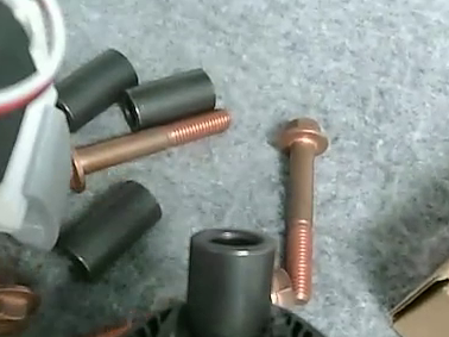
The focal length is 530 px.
- If the right half of the photo were blacked out, could you still see the copper bolt seen at [107, 153]?
- Yes.
- After spinning the image half a turn, is the copper bolt seen at [107, 153] on the right-hand side?
- Yes.
